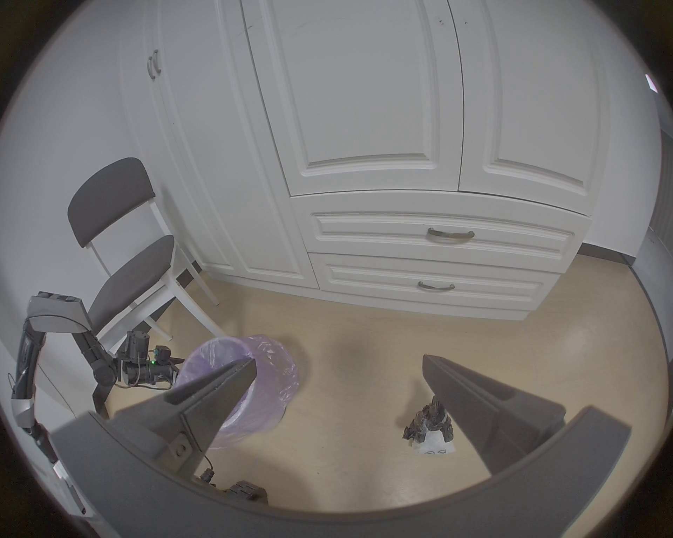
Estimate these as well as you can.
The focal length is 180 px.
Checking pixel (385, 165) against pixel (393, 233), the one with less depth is pixel (385, 165).
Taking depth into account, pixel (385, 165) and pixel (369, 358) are 53.4 cm apart.
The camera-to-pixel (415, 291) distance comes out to 54.5 cm.
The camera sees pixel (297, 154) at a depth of 36.9 cm.
